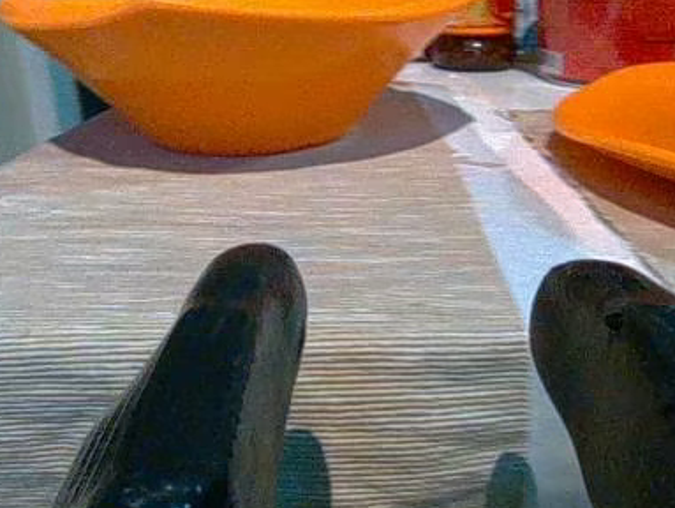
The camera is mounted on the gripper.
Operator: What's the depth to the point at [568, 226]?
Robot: 200 mm
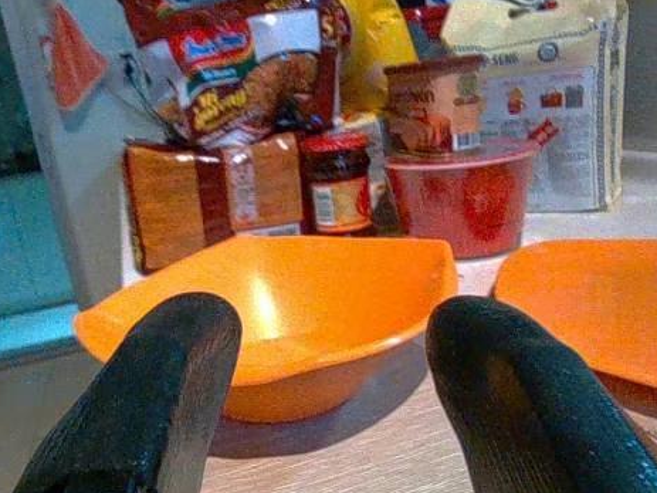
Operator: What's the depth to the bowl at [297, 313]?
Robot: 374 mm
